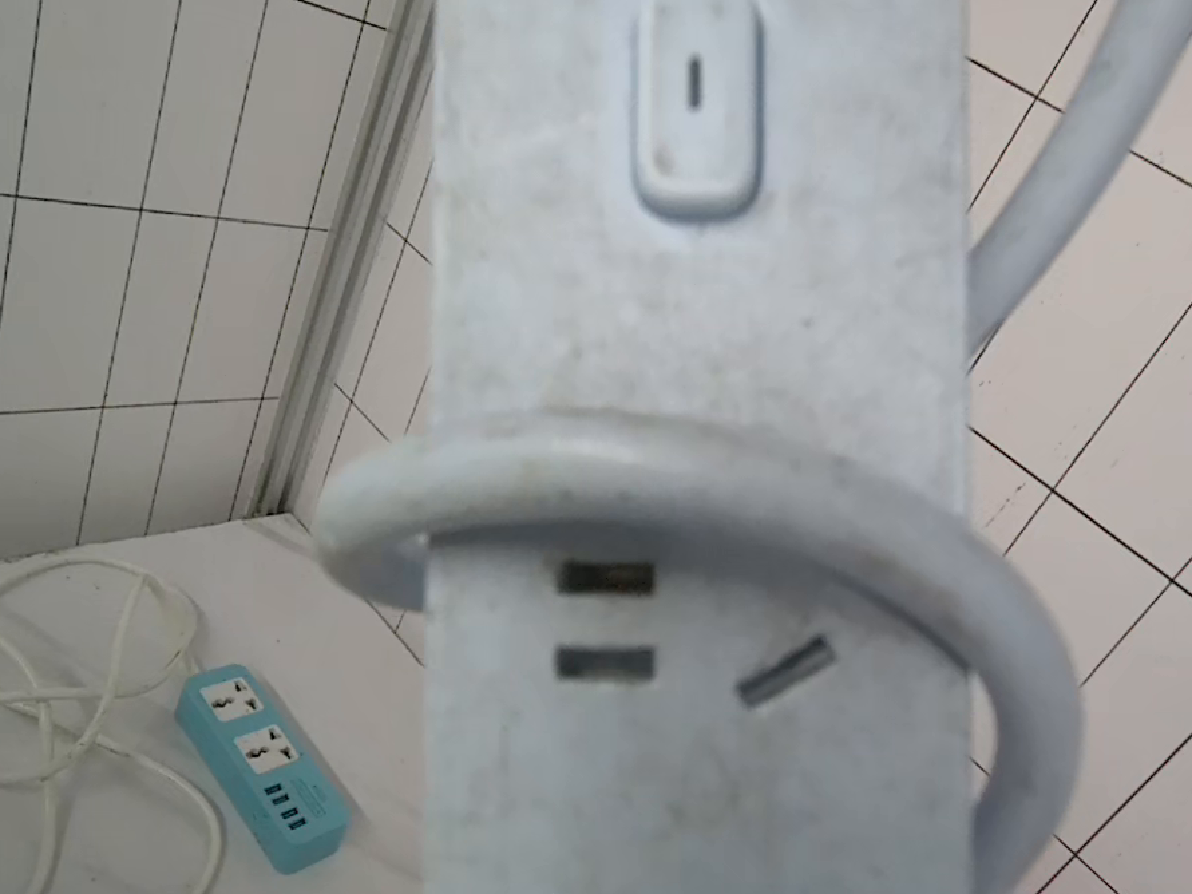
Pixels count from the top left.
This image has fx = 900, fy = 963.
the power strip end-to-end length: 16cm
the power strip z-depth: 64cm
